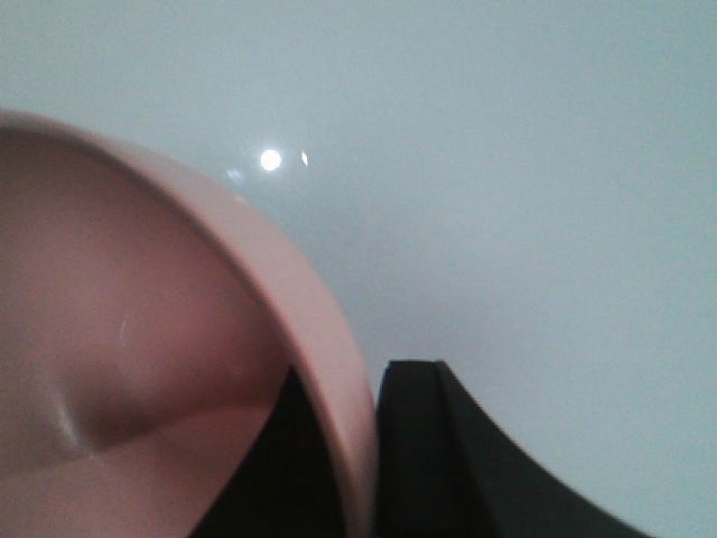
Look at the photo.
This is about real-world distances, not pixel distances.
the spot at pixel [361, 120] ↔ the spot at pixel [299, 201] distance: 6 centimeters
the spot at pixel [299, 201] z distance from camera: 31 centimeters
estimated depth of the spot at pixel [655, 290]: 28 centimeters
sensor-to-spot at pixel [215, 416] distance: 16 centimeters
